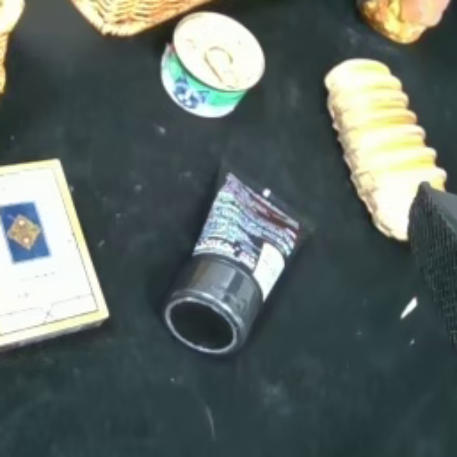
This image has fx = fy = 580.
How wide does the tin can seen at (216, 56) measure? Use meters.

0.060 m wide.

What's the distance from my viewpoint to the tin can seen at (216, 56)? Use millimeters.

Looks like 377 mm.

